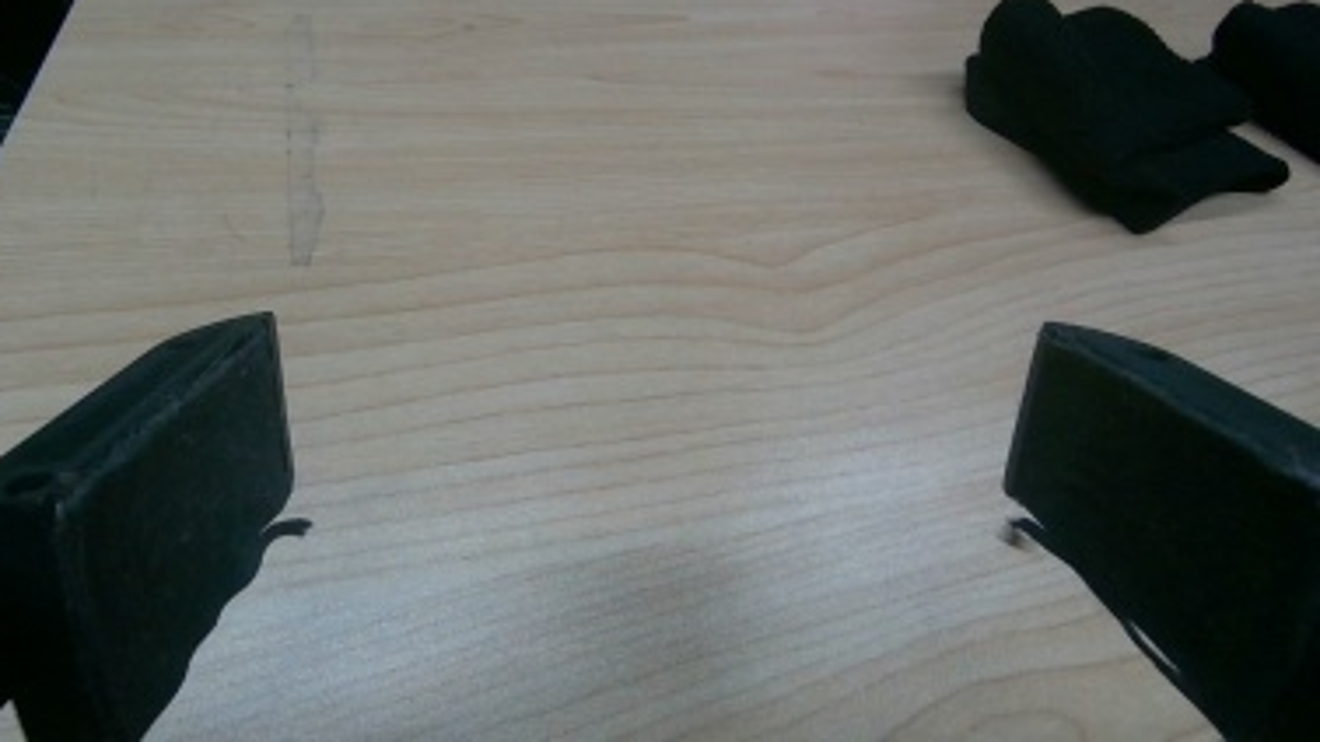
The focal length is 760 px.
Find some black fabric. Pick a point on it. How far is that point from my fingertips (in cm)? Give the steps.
Where the fingertips would meet: at (642, 373), depth ≈ 11.4 cm
Black fabric: at (1080, 85), depth ≈ 24.2 cm
Forward = object depth − fingertip depth = 24.2 − 11.4 = 12.8 cm
Right of the fingertips ≈ 15.2 cm
Down from the fingertips ≈ -8.4 cm
Distance = √(forward² + right² + down²) = √(12.8² + 15.2² + (-8.4)²) = 21.6 cm
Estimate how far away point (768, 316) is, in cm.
19.0
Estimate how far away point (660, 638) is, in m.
0.128
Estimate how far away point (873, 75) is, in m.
0.301
